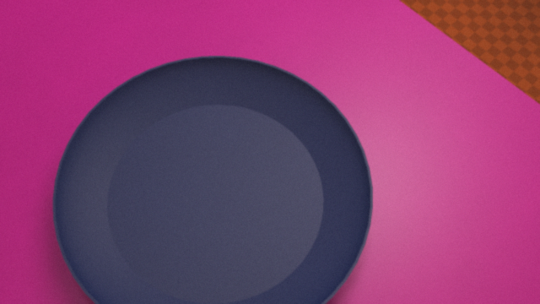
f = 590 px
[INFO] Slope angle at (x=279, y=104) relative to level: 28 deg
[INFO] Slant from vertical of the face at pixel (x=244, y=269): 90 deg
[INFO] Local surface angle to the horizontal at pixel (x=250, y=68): 44 deg
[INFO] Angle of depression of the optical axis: 62 deg
